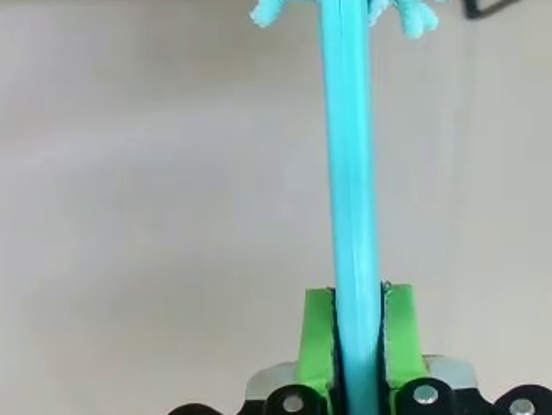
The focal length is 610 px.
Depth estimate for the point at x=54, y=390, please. 0.334 m
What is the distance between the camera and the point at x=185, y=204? 0.349 m
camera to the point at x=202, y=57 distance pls 0.349 m
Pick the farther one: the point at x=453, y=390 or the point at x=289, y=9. the point at x=289, y=9
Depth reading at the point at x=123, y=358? 0.342 m
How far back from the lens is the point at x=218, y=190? 0.352 m
